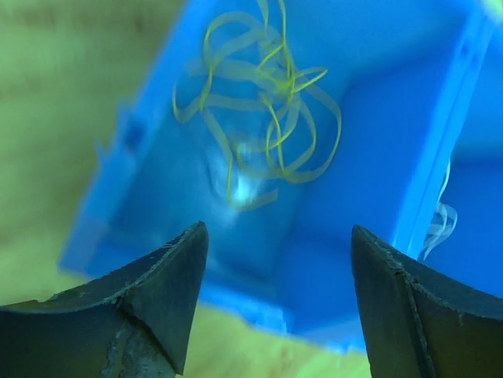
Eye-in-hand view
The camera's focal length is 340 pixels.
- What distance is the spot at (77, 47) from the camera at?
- about 21.7 centimetres
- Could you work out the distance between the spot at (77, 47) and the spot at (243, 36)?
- about 10.8 centimetres
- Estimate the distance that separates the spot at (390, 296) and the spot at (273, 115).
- about 19.1 centimetres
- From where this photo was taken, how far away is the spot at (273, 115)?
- about 26.1 centimetres
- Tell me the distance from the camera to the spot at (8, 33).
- about 20.5 centimetres
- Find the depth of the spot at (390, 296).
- about 9.3 centimetres
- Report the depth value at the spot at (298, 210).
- about 27.0 centimetres
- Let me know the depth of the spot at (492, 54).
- about 21.6 centimetres
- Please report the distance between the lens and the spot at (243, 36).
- about 24.9 centimetres
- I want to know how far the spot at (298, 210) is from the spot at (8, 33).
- about 21.5 centimetres
